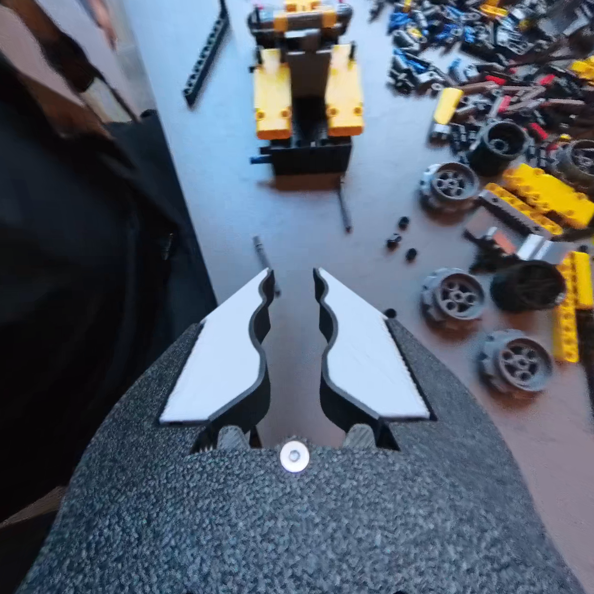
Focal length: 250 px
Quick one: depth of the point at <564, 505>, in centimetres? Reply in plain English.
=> Looking through the camera, the point at <564, 505> is about 13.8cm away.
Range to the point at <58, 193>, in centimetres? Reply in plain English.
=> The point at <58, 193> appears at a camera distance of 19.6cm.
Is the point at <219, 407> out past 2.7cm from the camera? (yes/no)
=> yes
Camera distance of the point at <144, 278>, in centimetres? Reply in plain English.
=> The point at <144, 278> appears at a camera distance of 24.0cm.
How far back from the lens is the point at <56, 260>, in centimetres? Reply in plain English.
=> Looking through the camera, the point at <56, 260> is about 17.9cm away.
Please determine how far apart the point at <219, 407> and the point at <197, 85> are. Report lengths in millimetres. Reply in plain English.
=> The vector from the point at <219, 407> to the point at <197, 85> has a length of 256mm.
